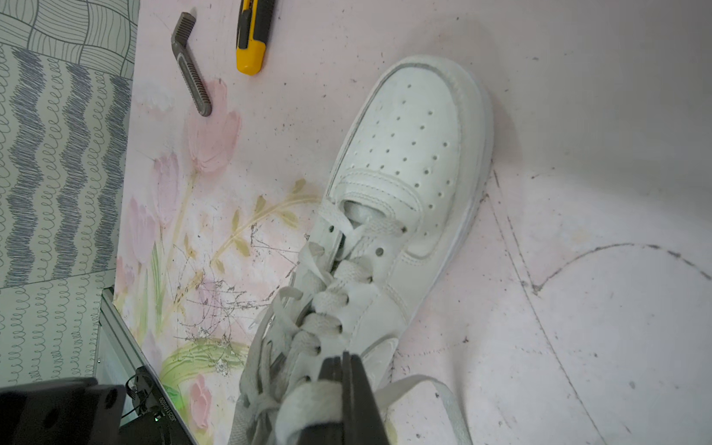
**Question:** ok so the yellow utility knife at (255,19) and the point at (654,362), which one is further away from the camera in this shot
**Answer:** the yellow utility knife at (255,19)

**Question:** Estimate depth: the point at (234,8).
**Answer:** around 11.6 inches

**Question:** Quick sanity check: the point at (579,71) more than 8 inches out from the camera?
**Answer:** no

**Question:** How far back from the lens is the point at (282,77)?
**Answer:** around 10.4 inches

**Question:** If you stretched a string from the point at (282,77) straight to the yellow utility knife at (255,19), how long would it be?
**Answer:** around 2.1 inches

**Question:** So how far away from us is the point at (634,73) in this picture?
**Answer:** around 5.6 inches

